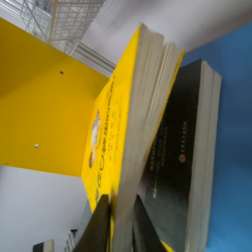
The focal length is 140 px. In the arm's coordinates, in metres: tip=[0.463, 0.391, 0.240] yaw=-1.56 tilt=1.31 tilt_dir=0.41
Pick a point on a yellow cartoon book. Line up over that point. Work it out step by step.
Yellow cartoon book: pixel (112, 122)
Where the gripper would land: (165, 207)
Error right in the picture ≈ 0.015 m, after correcting for the viewing angle (in raw pixels, the point is left of the landing spot)
Error up in the picture ≈ 0.048 m
Picture right, in the arm's axes = (cos(yaw), sin(yaw)) = (cos(-1.56), sin(-1.56)) = (0.011, -1.000)
Picture up, in the arm's axes = (-sin(yaw), cos(yaw)) = (1.000, 0.011)
Move = error right · picture right + error up · picture up = 0.015 · (0.011, -1.000) + 0.048 · (1.000, 0.011) = (0.048, -0.014) m
Target = tip + move = (0.463, 0.391) + (0.048, -0.014) = (0.511, 0.377) m
Distance to move = √(0.048² + (-0.014)²) = 0.050 m
Already lined up (within 0.02 m)? 0.050 ≥ 0.02, so no
